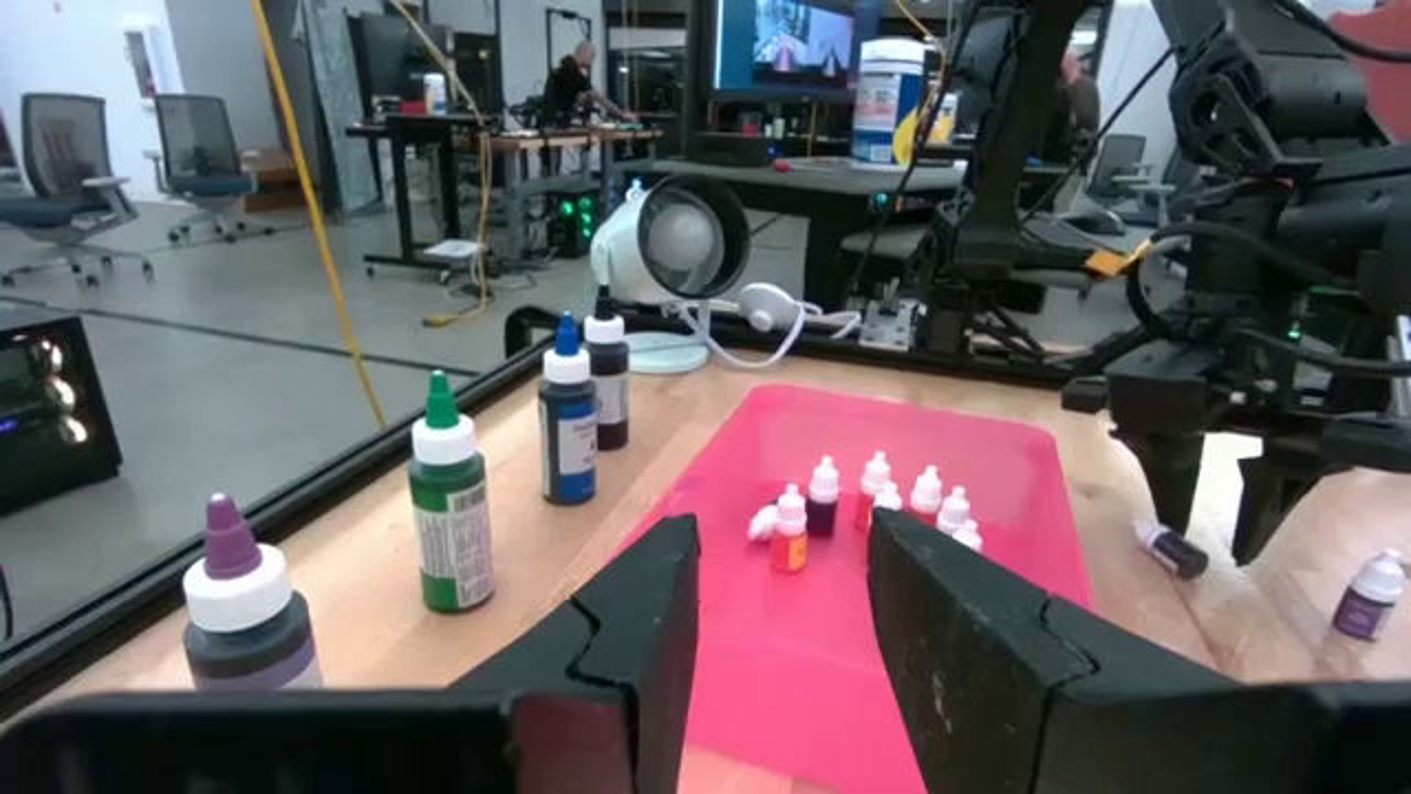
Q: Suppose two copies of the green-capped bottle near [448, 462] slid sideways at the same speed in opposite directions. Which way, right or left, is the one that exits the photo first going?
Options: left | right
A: left
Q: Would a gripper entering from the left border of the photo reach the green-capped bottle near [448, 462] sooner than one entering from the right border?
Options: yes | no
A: yes
